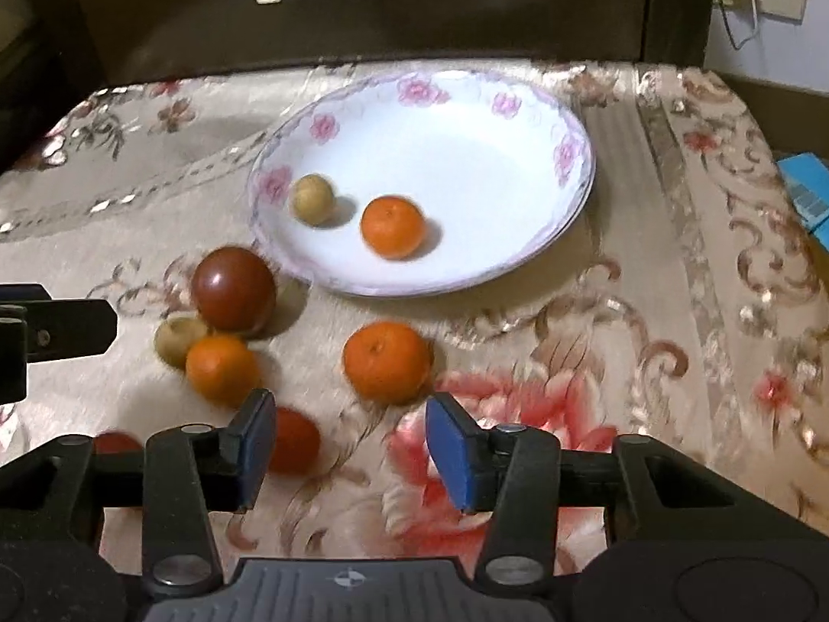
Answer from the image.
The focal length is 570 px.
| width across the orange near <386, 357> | 3 centimeters |
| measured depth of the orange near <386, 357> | 21 centimeters |
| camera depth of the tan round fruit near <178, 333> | 25 centimeters |
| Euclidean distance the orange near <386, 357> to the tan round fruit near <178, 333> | 10 centimeters |
